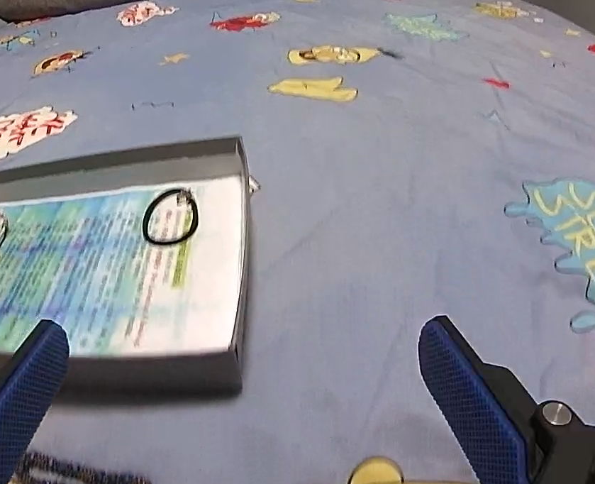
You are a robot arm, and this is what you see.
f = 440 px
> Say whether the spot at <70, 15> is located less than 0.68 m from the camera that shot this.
nope
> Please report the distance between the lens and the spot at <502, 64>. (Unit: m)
0.526
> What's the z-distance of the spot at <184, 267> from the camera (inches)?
10.2
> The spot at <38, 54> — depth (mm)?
706
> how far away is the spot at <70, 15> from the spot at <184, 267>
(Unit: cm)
106.4
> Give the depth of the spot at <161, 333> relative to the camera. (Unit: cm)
22.2
